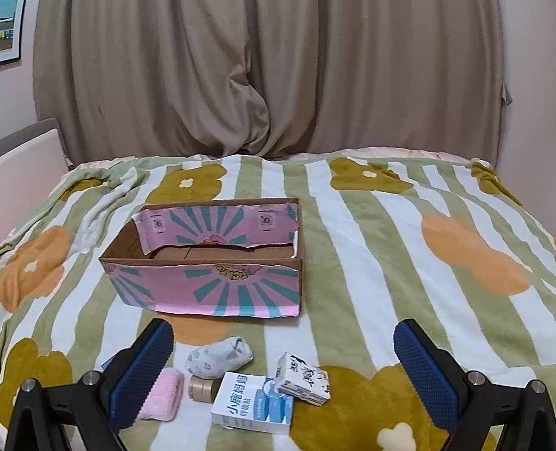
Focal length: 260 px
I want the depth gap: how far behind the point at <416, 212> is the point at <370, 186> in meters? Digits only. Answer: 0.180
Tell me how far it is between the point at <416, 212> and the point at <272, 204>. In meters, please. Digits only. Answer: 0.290
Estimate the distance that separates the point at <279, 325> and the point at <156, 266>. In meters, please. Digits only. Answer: 0.191
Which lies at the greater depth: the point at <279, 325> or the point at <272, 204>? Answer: point at <272, 204>
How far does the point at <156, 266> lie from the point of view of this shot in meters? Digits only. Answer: 0.322
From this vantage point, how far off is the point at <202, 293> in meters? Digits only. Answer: 0.341
